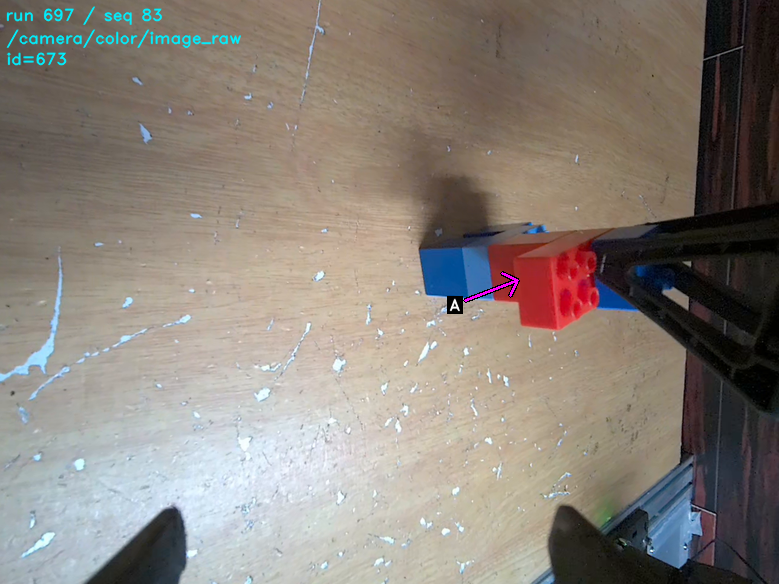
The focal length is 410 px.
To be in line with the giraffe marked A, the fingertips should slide 8.1 centimetres to the right.
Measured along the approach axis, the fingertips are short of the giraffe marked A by 12.5 centimetres.
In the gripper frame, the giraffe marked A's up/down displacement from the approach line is 0.2 centimetres up.
